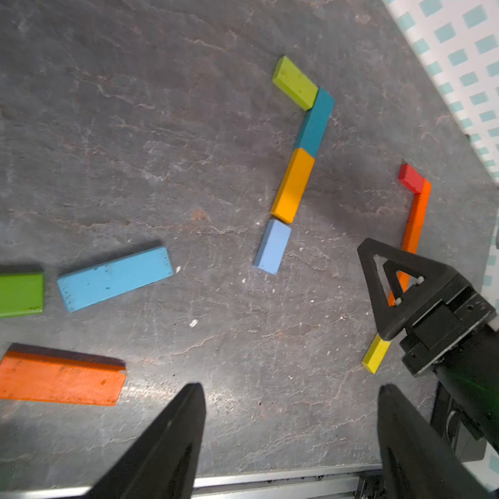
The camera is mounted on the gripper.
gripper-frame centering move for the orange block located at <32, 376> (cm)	left 20 and down 10
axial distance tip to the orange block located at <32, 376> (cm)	9
